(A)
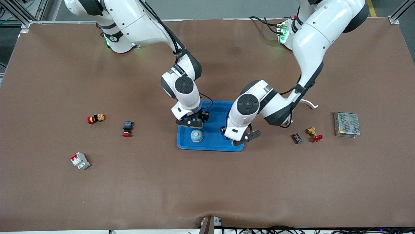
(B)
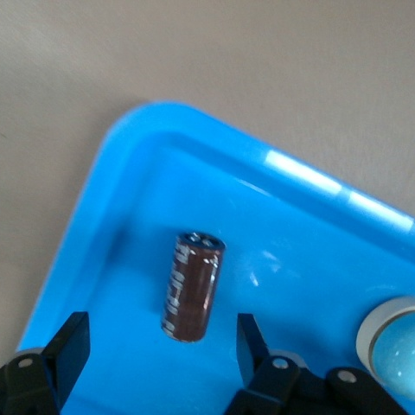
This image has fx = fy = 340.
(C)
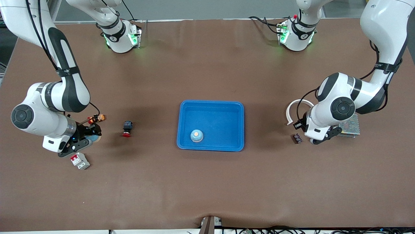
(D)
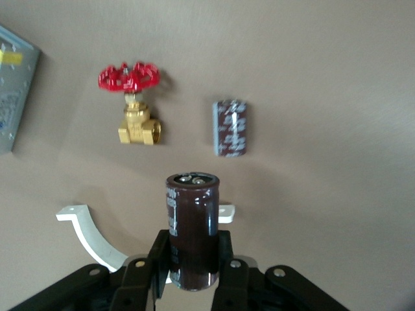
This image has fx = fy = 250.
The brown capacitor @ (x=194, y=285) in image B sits 19.3 cm from the camera.
